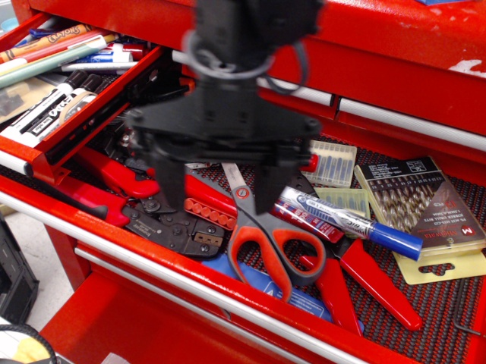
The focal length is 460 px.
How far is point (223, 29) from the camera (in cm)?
18.0
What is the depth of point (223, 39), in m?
0.183
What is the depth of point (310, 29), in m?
0.195
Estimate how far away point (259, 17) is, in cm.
16.9
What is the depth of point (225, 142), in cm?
23.1
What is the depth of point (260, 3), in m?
0.165
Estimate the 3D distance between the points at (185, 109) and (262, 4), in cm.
8.8
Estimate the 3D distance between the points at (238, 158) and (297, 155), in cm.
3.2
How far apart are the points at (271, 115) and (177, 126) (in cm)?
5.0
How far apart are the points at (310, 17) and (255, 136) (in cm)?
6.6
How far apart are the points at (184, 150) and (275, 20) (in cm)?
9.5
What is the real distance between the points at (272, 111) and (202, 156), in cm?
4.5
